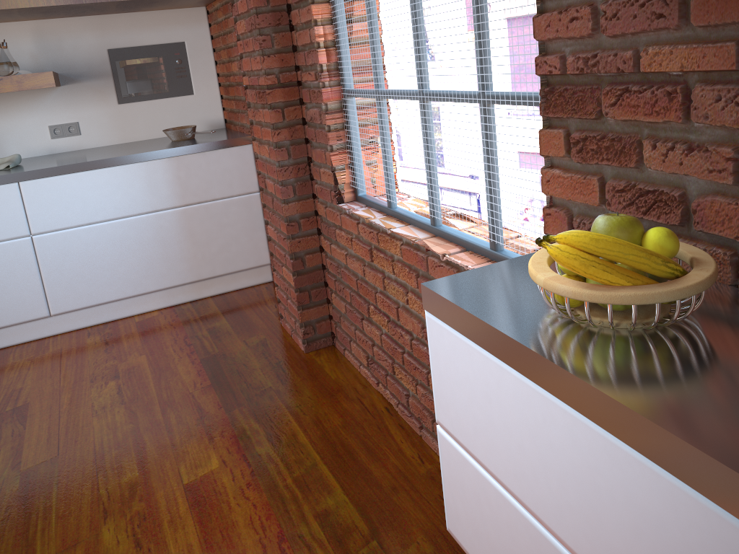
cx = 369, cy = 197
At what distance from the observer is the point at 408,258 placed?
6.26ft

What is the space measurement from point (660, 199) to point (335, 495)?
1.34 m

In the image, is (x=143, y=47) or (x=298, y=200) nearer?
(x=298, y=200)

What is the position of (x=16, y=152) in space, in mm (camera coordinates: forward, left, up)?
(3703, 2060, 260)

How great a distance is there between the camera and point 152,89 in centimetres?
395

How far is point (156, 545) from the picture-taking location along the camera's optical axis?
5.70 ft

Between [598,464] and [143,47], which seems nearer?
[598,464]

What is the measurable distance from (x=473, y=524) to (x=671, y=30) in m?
0.83

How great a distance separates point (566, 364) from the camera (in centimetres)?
74

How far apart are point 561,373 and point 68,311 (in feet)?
10.3

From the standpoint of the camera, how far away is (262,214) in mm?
3619

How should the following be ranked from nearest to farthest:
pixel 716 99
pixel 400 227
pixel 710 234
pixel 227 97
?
pixel 716 99, pixel 710 234, pixel 400 227, pixel 227 97

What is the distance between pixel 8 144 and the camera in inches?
145

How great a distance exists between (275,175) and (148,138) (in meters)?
1.69

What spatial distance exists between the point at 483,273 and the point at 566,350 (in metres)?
0.30

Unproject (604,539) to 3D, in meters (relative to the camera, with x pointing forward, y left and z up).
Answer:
(0.73, -0.27, -0.39)

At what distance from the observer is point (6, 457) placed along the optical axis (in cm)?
224

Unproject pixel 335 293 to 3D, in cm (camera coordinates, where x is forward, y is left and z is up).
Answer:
(268, 14, -41)

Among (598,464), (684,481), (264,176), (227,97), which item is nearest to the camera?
(684,481)

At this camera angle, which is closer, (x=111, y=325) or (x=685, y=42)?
(x=685, y=42)

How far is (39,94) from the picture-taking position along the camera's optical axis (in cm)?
371

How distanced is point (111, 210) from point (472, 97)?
2366 mm

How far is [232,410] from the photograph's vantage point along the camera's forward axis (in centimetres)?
238
